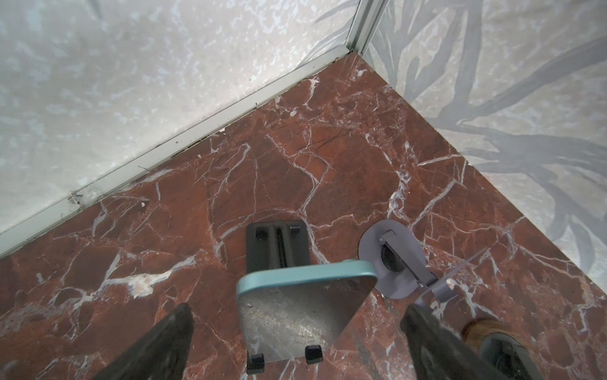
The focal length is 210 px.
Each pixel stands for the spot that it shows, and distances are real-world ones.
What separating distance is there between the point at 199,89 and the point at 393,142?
280 millimetres

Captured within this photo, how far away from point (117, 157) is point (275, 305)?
0.272m

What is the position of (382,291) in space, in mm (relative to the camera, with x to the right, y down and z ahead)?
(100, 109, 248)

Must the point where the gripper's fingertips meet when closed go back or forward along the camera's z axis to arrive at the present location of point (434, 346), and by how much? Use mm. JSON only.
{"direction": "back", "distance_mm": 20}

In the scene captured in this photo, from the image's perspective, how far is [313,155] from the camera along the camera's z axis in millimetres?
296

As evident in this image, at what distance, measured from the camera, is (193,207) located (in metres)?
0.248

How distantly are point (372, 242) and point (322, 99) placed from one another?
21.1 cm

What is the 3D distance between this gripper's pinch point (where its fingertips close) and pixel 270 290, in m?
0.014

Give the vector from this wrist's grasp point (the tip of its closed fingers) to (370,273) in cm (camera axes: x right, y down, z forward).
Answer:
(3.7, -1.4, 0.9)

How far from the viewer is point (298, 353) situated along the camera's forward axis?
182 millimetres

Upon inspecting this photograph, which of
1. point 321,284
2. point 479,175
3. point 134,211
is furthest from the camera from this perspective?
point 479,175

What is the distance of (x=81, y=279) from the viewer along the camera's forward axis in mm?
209

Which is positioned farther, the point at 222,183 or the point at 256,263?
the point at 222,183

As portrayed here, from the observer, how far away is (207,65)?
25.6 centimetres

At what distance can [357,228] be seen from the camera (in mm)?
270

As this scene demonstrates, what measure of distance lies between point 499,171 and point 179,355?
488 mm

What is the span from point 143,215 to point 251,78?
0.224 m

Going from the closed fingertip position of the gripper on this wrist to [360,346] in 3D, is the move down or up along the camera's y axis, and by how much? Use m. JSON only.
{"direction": "down", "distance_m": 0.103}

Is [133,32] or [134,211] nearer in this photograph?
[133,32]

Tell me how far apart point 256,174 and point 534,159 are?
0.410m

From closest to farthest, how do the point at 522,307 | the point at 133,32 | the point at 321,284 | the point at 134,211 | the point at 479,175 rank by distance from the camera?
1. the point at 321,284
2. the point at 133,32
3. the point at 134,211
4. the point at 522,307
5. the point at 479,175

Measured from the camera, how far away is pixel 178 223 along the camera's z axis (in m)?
0.240

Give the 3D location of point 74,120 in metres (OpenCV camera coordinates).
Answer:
(-0.210, -0.064, 0.204)

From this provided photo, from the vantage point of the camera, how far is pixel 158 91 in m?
0.238

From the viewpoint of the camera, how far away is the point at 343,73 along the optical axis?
1.172ft

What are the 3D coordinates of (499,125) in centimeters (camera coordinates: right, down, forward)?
(31.4, -9.5, 32.9)

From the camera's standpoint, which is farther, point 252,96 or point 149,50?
point 252,96
